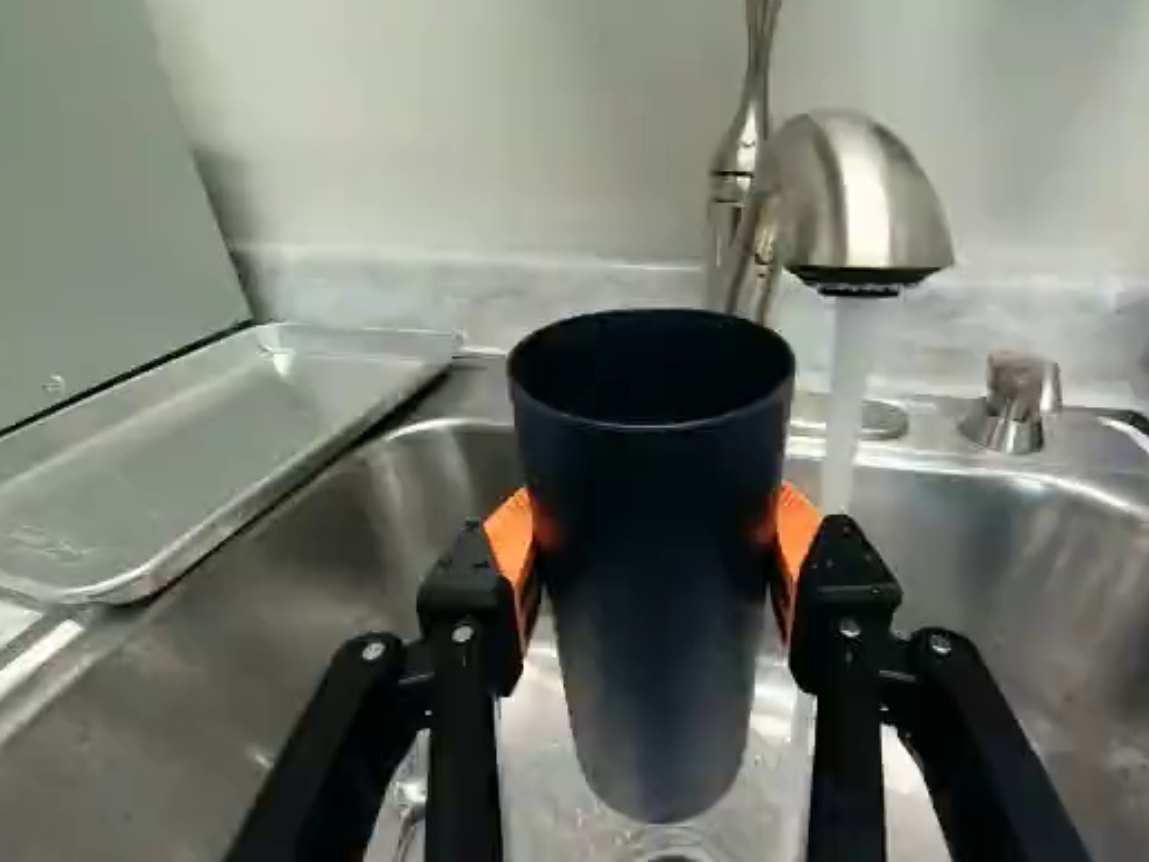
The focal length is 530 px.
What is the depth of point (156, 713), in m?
0.261
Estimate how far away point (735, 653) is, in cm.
15.8
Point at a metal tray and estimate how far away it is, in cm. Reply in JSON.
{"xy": [92, 504], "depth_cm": 32.9}
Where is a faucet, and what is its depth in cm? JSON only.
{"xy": [845, 214], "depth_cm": 15.9}
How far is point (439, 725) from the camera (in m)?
0.104
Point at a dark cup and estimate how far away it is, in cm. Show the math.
Position in the image: (633, 379)
Endpoints: (651, 310), (651, 820)
Span in pixels = 820 − 310 = 510 px
True span ≈ 17.1 cm
Distance = focal length × true span ÷ span in pixels = 530 × 17.1 ÷ 510 = 17.8 cm
